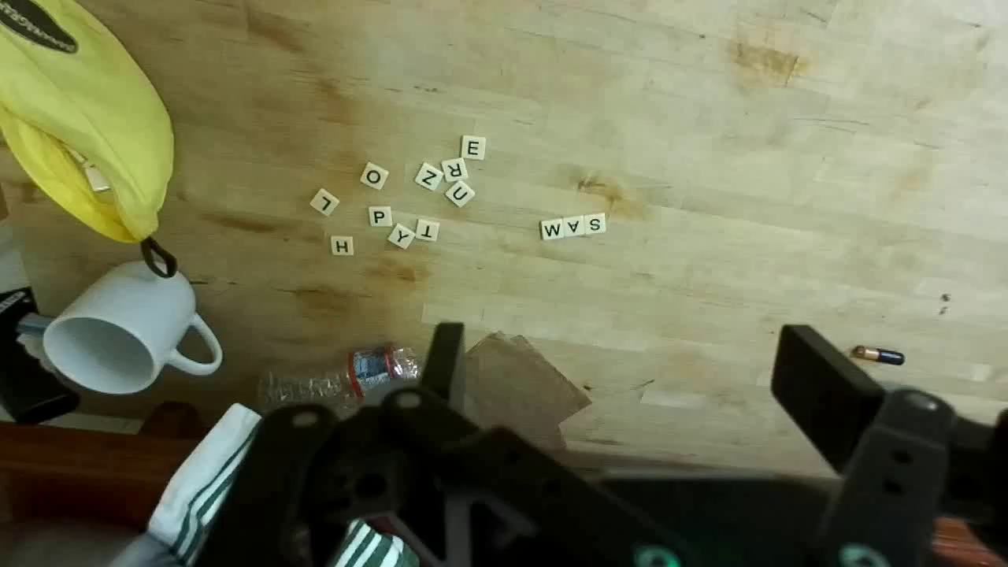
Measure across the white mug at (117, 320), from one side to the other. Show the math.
Actual span ≈ 9.5 cm
Edge pixels: (98, 280), (149, 385)
Span in pixels = √((149 − 98)² + (385 − 280)²) = 117 px
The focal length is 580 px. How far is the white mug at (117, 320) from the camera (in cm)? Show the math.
Depth = focal length × actual span ÷ span in pixels = 580 × 9.5 ÷ 117 = 47.1 cm
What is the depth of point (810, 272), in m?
0.551
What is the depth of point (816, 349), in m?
0.140
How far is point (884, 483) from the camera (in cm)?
8.5
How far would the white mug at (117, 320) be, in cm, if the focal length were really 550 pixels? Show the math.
Depth = focal length × actual span ÷ span in pixels = 550 × 9.5 ÷ 117 = 44.7 cm
